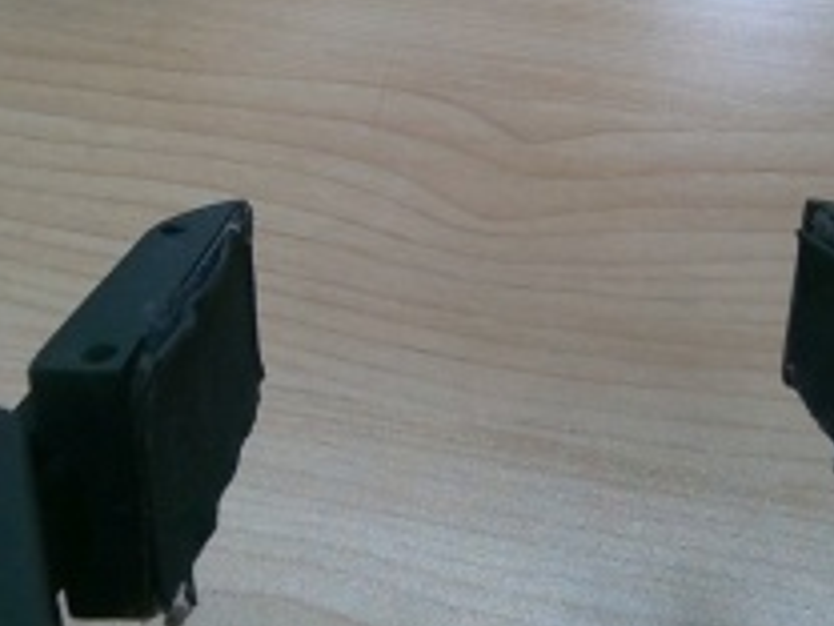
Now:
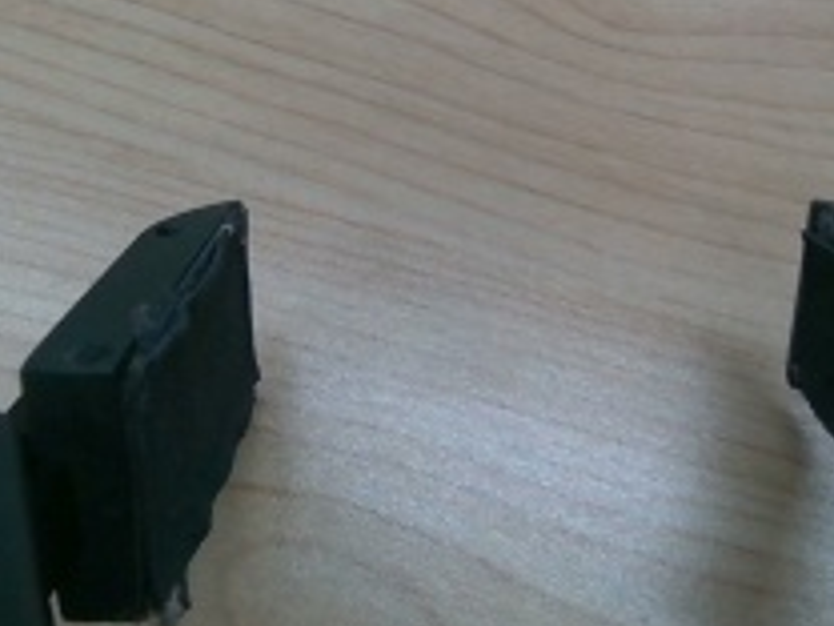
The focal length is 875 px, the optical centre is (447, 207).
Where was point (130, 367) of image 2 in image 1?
on the gripper
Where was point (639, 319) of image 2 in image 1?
[504, 439]
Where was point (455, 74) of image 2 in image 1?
[367, 267]
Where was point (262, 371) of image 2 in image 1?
[223, 507]
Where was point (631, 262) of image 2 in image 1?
[498, 397]
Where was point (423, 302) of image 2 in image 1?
[341, 444]
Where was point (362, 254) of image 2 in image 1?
[297, 412]
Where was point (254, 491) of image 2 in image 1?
[217, 597]
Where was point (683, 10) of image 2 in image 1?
[542, 196]
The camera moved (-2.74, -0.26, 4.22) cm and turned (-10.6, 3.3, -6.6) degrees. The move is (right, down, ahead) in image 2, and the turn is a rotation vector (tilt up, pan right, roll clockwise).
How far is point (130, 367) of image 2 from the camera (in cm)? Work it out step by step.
In image 1: it moves with the camera, so can't triangulate
Estimated depth ≈ 6.5 cm
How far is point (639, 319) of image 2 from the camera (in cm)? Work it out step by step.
In image 1: (504, 439)
Lens distortion: small
Corrected for the turn = (504, 439) rotated by (10.6, -3.3, 6.6) degrees = (435, 274)
Shift in x = 435 - 639 = -204 px
Pixels from centre = 435 - 447 = -12 px
Depth = (focal length · move right - pixels from centre · move ahead) / shift = (875 · (-2.74) - (-12) · 4.22) / (-204) = (-2397.5 - (-50.64)) / (-204) = -2346.86 / (-204) = 11.5 cm
